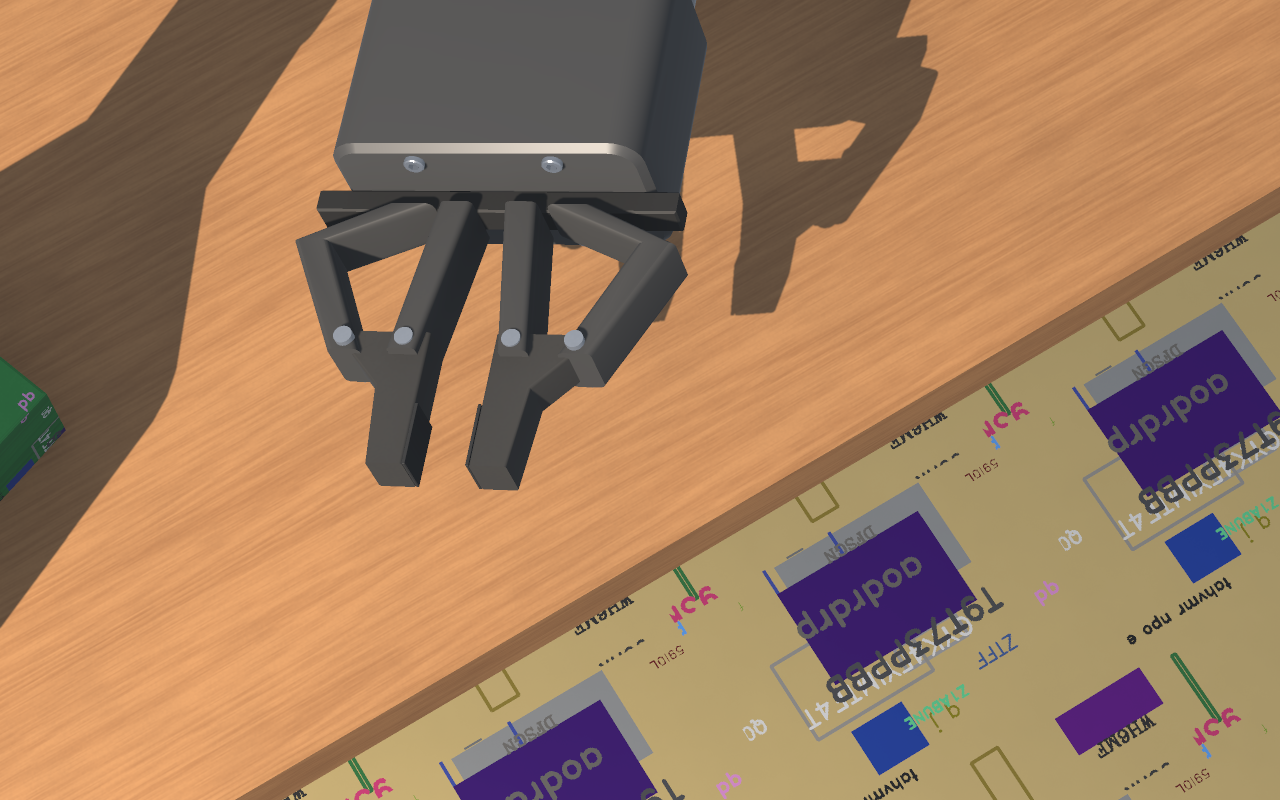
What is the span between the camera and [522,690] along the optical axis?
1.76 m

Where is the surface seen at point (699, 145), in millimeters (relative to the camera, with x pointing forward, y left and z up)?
(838, -16, 69)

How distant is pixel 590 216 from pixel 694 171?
12.2 centimetres

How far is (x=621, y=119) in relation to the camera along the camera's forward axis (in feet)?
2.34

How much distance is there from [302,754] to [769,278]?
176mm

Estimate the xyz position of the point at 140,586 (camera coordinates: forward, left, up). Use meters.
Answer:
(0.797, 0.128, -0.048)

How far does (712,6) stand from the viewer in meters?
0.85

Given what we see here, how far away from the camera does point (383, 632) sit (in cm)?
79.3

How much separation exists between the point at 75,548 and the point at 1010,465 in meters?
1.07

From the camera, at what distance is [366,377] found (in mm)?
725

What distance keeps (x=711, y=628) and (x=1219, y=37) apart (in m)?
0.96

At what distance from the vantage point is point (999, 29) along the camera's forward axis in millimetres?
850

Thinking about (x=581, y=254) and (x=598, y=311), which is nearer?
(x=598, y=311)

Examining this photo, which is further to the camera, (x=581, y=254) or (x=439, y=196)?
(x=581, y=254)

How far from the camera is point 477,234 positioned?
733 mm

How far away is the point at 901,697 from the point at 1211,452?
23.6 centimetres

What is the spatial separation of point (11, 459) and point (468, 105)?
161 mm

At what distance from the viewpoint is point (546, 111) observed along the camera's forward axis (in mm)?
719

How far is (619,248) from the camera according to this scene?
720 mm

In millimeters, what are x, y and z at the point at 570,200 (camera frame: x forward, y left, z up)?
(726, 16, 47)
